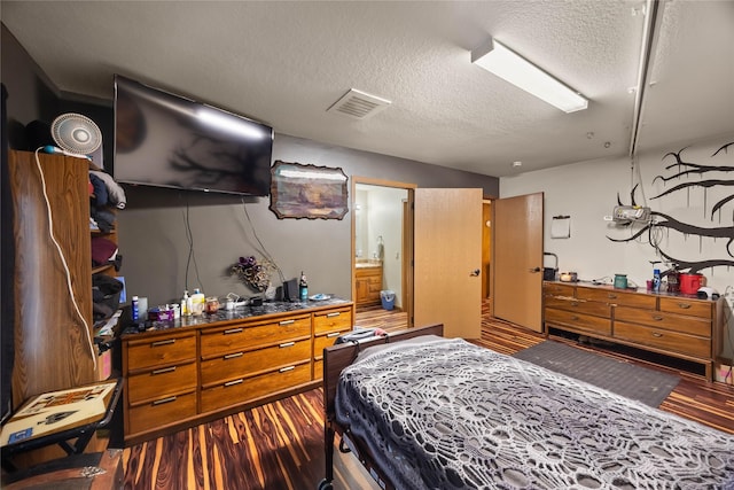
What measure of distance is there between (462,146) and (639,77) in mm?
1673

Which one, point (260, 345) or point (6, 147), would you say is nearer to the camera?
point (6, 147)

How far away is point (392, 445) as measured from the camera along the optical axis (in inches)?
44.1

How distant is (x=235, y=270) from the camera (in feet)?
8.71

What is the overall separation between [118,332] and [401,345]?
79.5 inches

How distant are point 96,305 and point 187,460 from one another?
1.08 metres

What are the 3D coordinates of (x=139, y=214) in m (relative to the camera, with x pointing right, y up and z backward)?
(-1.79, 0.24, -2.25)

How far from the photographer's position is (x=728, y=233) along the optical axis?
289 centimetres

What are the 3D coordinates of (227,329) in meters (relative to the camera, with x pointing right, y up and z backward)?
(-1.05, -0.64, -2.17)

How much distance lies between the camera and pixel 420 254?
3818 mm

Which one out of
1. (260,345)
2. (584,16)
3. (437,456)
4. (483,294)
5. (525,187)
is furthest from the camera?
(483,294)

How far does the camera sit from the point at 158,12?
4.40 ft

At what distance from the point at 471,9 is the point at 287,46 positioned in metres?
0.96

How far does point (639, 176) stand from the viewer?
11.4 feet

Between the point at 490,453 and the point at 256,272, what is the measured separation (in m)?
2.32

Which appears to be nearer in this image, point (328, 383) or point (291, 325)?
point (328, 383)

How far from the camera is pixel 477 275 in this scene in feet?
12.8

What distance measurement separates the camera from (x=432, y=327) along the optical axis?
2.06 metres

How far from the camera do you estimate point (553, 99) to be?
6.72ft

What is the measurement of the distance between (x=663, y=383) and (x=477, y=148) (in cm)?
292

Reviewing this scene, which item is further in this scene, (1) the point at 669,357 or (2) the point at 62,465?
(1) the point at 669,357

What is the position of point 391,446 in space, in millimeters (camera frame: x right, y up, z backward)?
(97, -792, -1124)

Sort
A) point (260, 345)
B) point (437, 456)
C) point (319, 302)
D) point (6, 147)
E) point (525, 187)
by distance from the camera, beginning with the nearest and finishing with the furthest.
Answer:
point (437, 456) → point (6, 147) → point (260, 345) → point (319, 302) → point (525, 187)
